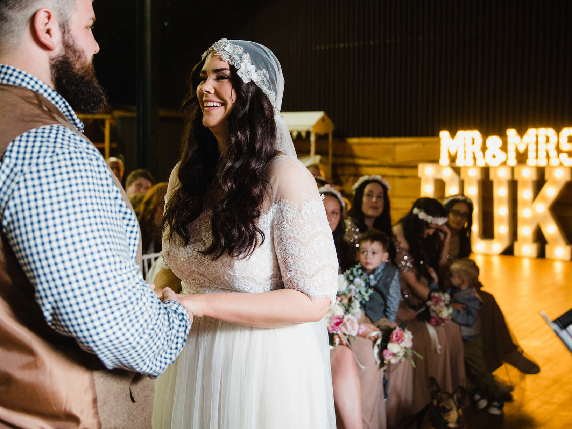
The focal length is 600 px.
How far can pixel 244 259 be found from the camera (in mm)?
1627

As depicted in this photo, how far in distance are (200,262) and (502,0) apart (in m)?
9.94

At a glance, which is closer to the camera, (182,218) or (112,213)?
(112,213)

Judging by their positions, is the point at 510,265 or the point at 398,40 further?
the point at 398,40

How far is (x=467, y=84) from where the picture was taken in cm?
1040

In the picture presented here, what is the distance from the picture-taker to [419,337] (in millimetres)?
3366

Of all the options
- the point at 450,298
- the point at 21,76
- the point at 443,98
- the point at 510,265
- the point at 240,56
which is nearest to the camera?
the point at 21,76

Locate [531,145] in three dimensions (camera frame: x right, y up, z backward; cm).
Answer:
(380, 108, -945)

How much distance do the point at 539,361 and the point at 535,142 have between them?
575cm

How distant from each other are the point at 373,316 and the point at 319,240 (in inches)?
69.7

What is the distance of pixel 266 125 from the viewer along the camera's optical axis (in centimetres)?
171

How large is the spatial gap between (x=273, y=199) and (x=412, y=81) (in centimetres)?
1003

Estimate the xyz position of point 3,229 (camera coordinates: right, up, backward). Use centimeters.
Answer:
(-47, -3, -98)

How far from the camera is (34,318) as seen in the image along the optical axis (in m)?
1.02

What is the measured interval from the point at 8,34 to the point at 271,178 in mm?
774

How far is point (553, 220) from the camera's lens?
358 inches

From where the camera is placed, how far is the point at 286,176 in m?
1.63

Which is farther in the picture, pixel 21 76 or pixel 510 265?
pixel 510 265

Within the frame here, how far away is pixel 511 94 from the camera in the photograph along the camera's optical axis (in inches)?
392

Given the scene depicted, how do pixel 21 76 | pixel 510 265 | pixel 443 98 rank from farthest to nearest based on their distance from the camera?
pixel 443 98 > pixel 510 265 > pixel 21 76

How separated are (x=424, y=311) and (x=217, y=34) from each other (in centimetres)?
1107

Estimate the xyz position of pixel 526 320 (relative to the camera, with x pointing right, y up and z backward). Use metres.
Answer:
(2.19, -0.97, -5.61)

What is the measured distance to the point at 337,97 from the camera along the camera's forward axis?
1213 cm
